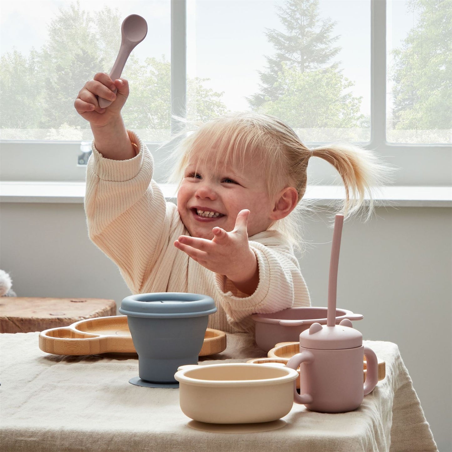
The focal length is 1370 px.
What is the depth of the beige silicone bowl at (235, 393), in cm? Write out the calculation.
Endpoints: (174, 376), (297, 376)
Actual size ≈ 12.6 cm
Size in pixels = 297 − 174 = 123 px
Depth = focal length × actual size ÷ size in pixels = 1370 × 12.6 ÷ 123 = 140.3 cm
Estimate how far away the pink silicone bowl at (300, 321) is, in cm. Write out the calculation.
Endpoints: (255, 335), (363, 316)
Actual size ≈ 13.9 cm
Size in pixels = √((363 − 255)² + (335 − 316)²) = 110 px
Depth = focal length × actual size ÷ size in pixels = 1370 × 13.9 ÷ 110 = 173.1 cm
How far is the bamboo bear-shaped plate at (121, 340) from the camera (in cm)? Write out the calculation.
Endpoints: (39, 334), (225, 335)
Actual size ≈ 23.1 cm
Size in pixels = √((225 − 39)² + (335 − 334)²) = 186 px
Depth = focal length × actual size ÷ size in pixels = 1370 × 23.1 ÷ 186 = 170.1 cm
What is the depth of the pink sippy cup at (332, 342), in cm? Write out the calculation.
Endpoints: (337, 214), (369, 393)
Actual size ≈ 19.3 cm
Size in pixels = √((369 − 337)² + (393 − 214)²) = 182 px
Depth = focal length × actual size ÷ size in pixels = 1370 × 19.3 ÷ 182 = 145.3 cm
